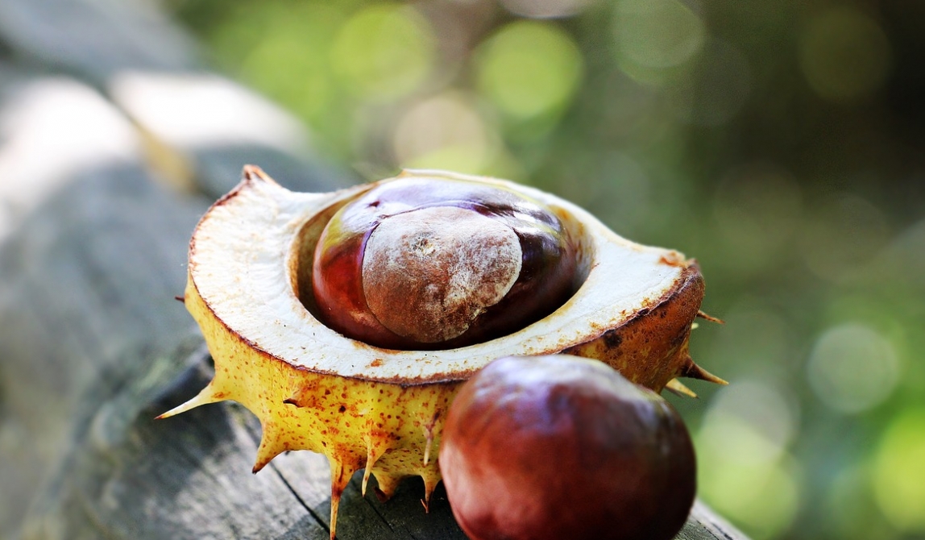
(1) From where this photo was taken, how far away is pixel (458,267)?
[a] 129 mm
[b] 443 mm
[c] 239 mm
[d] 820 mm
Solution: [a] 129 mm
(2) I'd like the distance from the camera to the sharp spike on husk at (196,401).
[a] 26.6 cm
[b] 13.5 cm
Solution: [b] 13.5 cm
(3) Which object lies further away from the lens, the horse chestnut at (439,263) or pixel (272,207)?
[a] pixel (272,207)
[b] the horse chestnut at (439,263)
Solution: [a] pixel (272,207)
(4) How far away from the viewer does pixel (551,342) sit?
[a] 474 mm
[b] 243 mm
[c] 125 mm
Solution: [c] 125 mm
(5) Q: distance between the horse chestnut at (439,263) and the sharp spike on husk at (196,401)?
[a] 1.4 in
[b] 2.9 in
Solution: [a] 1.4 in
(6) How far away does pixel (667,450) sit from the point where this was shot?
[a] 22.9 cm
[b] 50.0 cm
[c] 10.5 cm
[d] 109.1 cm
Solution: [c] 10.5 cm
